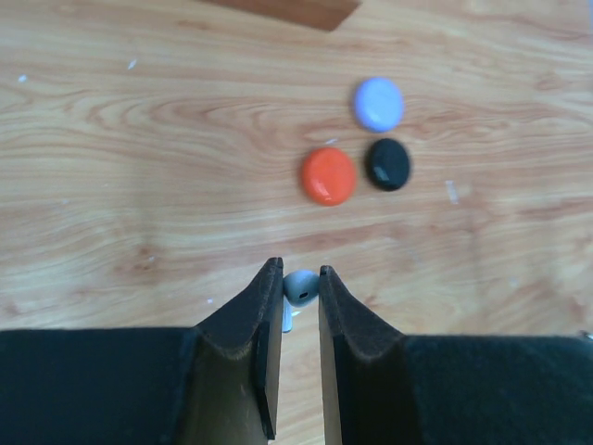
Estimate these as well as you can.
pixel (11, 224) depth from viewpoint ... 21.2 cm
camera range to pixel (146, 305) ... 24.4 cm
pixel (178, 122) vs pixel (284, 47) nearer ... Pixel (178, 122)
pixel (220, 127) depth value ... 27.5 cm
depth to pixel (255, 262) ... 28.2 cm
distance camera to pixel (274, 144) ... 29.5 cm
